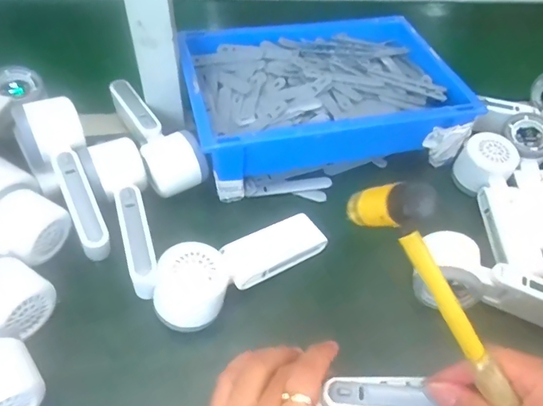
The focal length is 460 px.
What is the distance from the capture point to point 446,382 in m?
0.314

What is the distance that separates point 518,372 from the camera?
11.56 inches

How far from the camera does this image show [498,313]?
42.7cm

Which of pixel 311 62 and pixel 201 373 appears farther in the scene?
pixel 311 62

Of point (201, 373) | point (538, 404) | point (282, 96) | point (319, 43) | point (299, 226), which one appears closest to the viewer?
point (538, 404)

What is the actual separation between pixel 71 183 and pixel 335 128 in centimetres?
25.3

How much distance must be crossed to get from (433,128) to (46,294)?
0.414m

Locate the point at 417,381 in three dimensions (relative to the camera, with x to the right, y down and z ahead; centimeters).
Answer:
(11.0, 13.4, 34.3)

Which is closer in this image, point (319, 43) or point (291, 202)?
point (291, 202)

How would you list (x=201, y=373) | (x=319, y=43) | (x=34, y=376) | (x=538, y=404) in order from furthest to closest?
(x=319, y=43)
(x=201, y=373)
(x=34, y=376)
(x=538, y=404)

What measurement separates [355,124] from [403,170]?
0.106 meters

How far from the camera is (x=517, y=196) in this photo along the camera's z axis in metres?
0.483

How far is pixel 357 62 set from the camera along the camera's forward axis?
542 millimetres

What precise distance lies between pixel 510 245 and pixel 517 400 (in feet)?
0.657

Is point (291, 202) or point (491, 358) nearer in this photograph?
point (491, 358)

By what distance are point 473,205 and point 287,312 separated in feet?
0.825

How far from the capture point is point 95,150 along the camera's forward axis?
452 mm

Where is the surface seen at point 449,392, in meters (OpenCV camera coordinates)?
(0.122, 0.129, 0.312)

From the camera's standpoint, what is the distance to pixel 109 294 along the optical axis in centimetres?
42.4

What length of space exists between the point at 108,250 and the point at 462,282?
323 mm

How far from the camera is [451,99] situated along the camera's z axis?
0.513 metres

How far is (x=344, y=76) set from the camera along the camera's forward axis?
52.0 cm

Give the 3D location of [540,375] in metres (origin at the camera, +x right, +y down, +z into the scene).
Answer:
(0.171, 0.110, 0.288)
